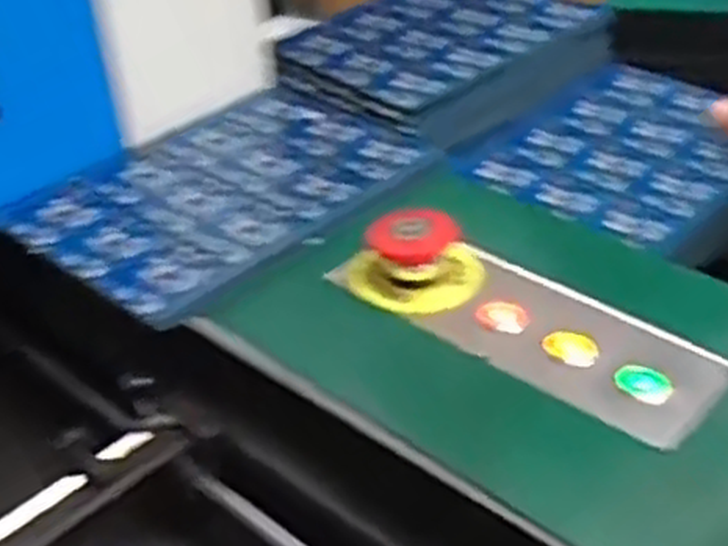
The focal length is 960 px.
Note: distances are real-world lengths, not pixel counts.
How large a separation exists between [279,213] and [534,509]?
209 mm

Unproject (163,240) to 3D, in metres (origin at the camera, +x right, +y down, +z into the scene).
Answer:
(-0.095, -0.016, 0.462)

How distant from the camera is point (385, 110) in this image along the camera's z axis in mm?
562

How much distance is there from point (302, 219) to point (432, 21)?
0.235m

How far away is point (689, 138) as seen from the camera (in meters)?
0.568

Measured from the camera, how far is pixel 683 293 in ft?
1.399

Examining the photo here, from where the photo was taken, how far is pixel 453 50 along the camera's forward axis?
609 mm

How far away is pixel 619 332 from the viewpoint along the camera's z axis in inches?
16.14

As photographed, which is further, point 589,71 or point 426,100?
point 589,71

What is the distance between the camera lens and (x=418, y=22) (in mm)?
649

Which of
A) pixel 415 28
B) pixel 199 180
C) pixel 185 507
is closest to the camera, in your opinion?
pixel 185 507

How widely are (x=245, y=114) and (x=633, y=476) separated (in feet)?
1.073

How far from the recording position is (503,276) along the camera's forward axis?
44.6 cm

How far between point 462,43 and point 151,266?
27.7 cm

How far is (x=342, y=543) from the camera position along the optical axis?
388 millimetres

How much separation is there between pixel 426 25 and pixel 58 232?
292 millimetres

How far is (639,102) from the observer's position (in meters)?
0.601

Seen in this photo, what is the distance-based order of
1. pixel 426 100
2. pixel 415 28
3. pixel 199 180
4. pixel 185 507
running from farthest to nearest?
1. pixel 415 28
2. pixel 426 100
3. pixel 199 180
4. pixel 185 507

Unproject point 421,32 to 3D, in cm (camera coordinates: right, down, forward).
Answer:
(3.8, -16.0, 63.5)

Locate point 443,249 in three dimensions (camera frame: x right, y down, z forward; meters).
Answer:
(0.036, -0.011, 0.436)

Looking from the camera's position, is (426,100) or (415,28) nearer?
(426,100)

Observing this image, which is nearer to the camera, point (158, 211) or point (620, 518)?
point (620, 518)
